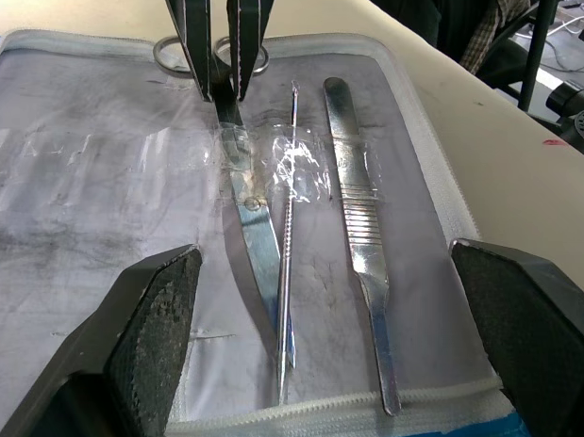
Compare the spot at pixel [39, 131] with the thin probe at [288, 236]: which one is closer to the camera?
thin probe at [288, 236]

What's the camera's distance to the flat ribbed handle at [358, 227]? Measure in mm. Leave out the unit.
107

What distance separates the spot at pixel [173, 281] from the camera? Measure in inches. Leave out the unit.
3.1

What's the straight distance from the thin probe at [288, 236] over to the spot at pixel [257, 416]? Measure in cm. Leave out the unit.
4.6

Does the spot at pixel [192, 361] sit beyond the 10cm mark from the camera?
Nope

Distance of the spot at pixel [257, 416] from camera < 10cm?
Yep

